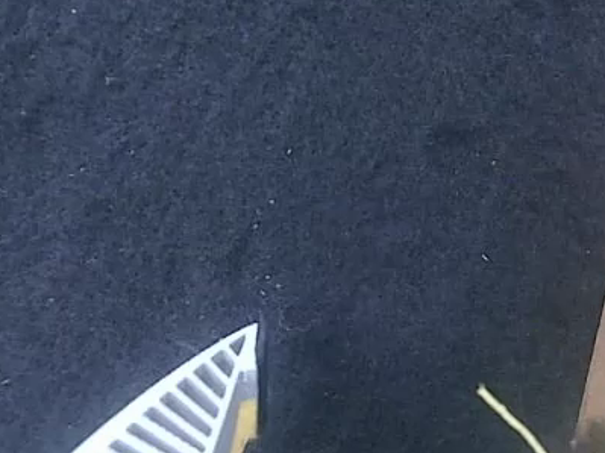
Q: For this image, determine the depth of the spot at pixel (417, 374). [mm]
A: Depth: 153 mm.
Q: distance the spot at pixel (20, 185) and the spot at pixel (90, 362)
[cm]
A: It comes to 4.3 cm.
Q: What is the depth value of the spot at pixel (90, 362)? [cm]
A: I'd say 14.8 cm.
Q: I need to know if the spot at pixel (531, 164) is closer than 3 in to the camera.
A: no
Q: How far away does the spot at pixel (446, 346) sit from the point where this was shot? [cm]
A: About 15.5 cm from the camera.
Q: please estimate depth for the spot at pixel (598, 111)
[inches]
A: That's 6.8 in.
